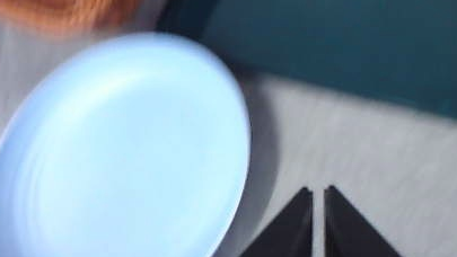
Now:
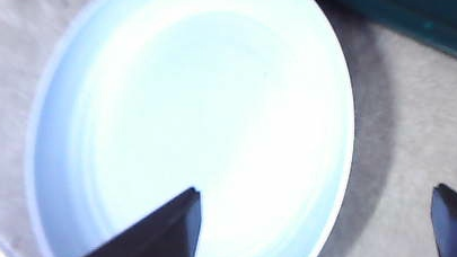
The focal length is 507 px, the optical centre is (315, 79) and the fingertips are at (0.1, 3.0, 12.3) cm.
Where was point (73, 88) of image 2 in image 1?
[23, 154]
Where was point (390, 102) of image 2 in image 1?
[274, 123]
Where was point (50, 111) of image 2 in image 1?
[0, 178]
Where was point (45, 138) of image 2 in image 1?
out of view
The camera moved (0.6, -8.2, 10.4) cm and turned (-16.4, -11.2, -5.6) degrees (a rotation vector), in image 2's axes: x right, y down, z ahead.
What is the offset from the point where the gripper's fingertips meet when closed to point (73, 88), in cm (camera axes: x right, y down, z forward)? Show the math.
Same point in image 1: (23, 154)
Lens distortion: small
With the camera's turn undone = (23, 154) rotated by (16.4, 11.2, 5.6) degrees = (143, -15)
Parallax in y = -15 - 88 = -103 px
Pixels from centre = -15 - 79 = -94 px
Depth = (focal length · move down - pixels from centre · move ahead) / parallax = (507 · (-8.2) - (-94) · 10.4) / (-103) = (-4157.4 - (-977.6)) / (-103) = -3179.8 / (-103) = 30.9 cm
Right of the camera ≈ -14.6 cm
Down from the camera ≈ 0.5 cm
Offset = (right, down, depth) - fingertips = (-14.6, 0.5, 30.9) - (0.1, 3.0, 12.3) = (-14.7, -2.5, 18.6) cm
Between the fingers? no
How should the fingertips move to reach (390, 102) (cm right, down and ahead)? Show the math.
Same point in image 1: (274, 123)
Lens distortion: small
With the camera's turn undone = (274, 123) rotated by (16.4, 11.2, 5.6) degrees = (377, -23)
Parallax in y = -23 - 102 = -125 px
Pixels from centre = -23 - 79 = -102 px
Depth = (focal length · move down - pixels from centre · move ahead) / parallax = (507 · (-8.2) - (-102) · 10.4) / (-125) = (-4157.4 - (-1060.8)) / (-125) = -3096.6 / (-125) = 24.8 cm
Right of the camera = (x - centre x) · depth / focal length = (390 - 315) · 24.8 / 507 = 3.7 cm
Down from the camera = (y - centre y) · depth / focal length = (102 - 79) · 24.8 / 507 = 1.1 cm
Offset = (right, down, depth) - fingertips = (3.7, 1.1, 24.8) - (0.1, 3.0, 12.3) = (3.6, -1.9, 12.5) cm
Between the fingers? no
